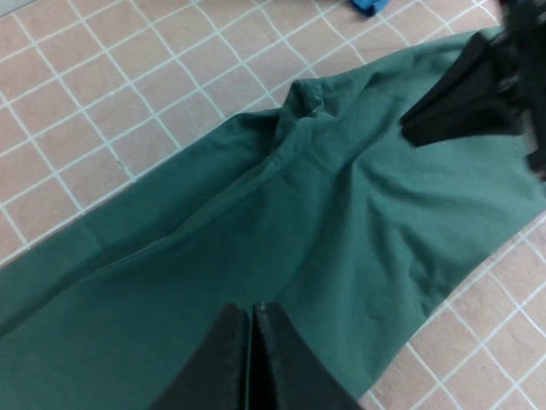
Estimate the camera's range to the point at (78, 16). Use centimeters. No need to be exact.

48 cm.

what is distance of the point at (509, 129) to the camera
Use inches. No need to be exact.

13 in.

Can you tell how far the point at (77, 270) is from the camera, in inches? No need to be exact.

15 in.

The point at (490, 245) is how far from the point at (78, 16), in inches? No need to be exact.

17 in.

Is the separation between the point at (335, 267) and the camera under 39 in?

Yes.

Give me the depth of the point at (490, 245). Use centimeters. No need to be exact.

44 cm.

